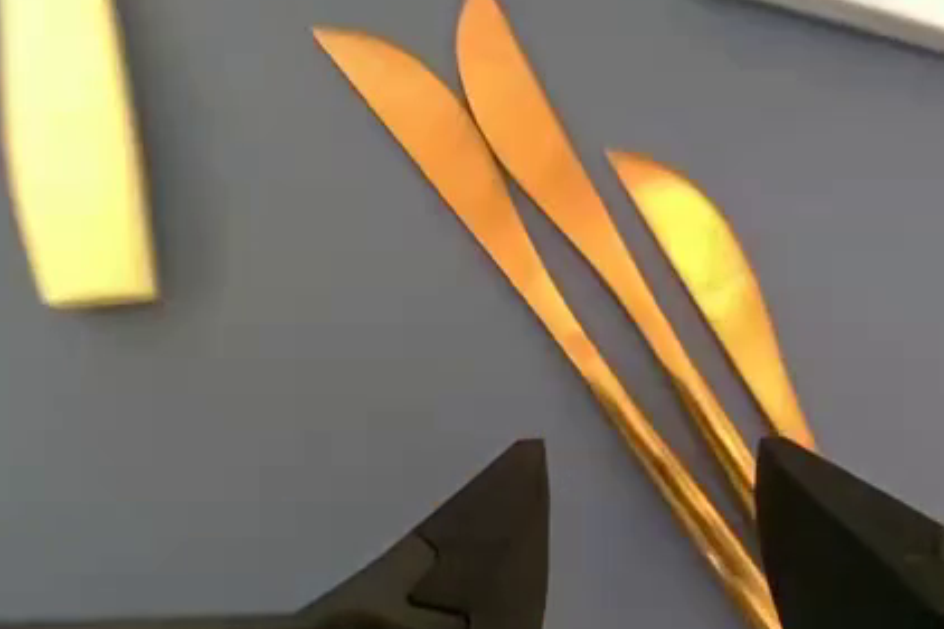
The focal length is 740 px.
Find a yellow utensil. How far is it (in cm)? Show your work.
Pixel: (683, 218)
Endpoints: (646, 157), (804, 414)
Size in pixels = sqrt((804 - 646)^2 + (414 - 157)^2) = 302 px
Actual size ≈ 6.2 cm
Depth = focal length * actual size / size in pixels = 740 * 6.2 / 302 = 15.2 cm
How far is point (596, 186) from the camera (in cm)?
14.9
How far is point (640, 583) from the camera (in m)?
0.14
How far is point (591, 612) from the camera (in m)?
0.14
